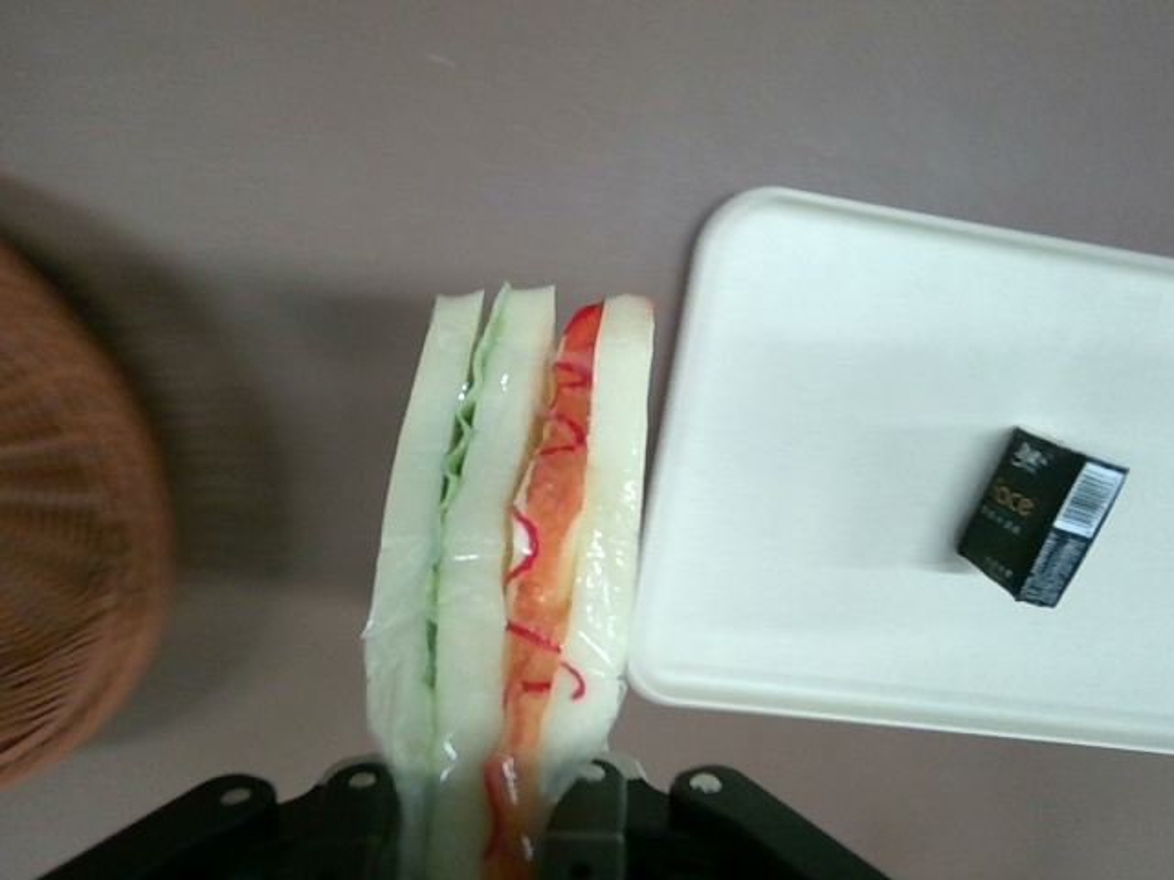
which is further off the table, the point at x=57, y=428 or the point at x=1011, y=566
the point at x=1011, y=566
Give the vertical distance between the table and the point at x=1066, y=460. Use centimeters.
5.1 centimetres
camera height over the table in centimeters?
33.8 centimetres
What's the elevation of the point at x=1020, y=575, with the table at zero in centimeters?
5.5 centimetres
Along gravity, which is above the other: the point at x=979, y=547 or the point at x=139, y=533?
the point at x=139, y=533
